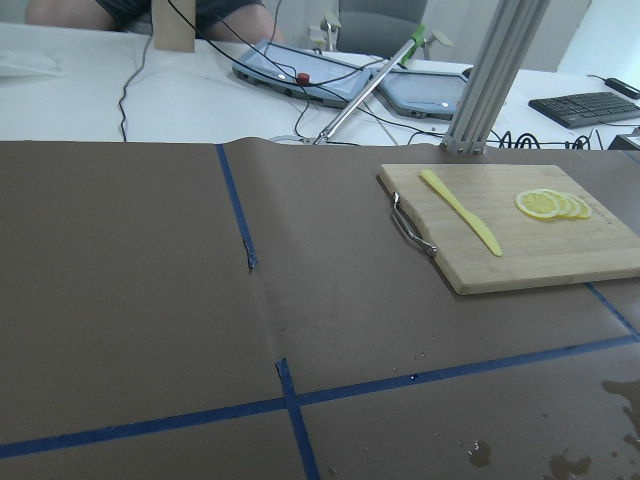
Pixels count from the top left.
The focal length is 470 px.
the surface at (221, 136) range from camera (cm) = 87.0
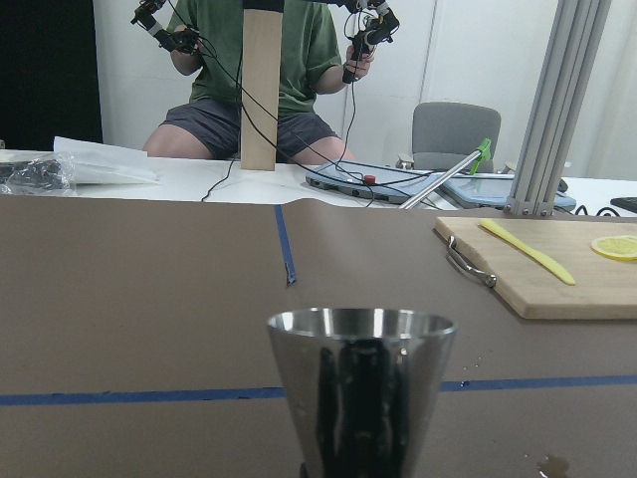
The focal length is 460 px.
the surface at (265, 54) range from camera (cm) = 115.5
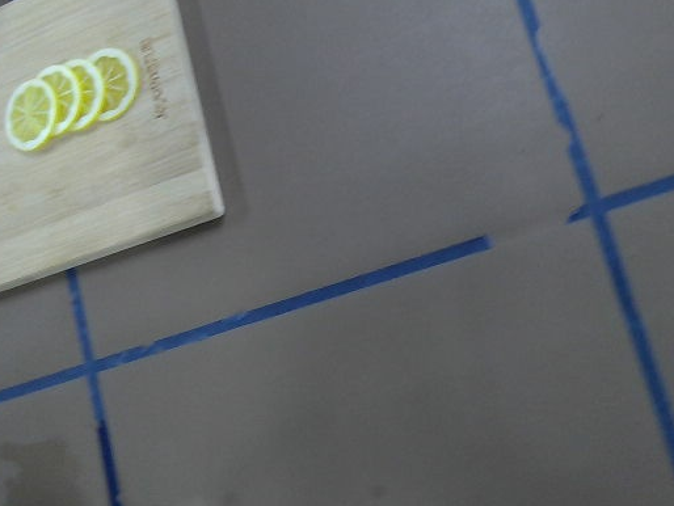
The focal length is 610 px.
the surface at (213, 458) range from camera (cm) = 44.8
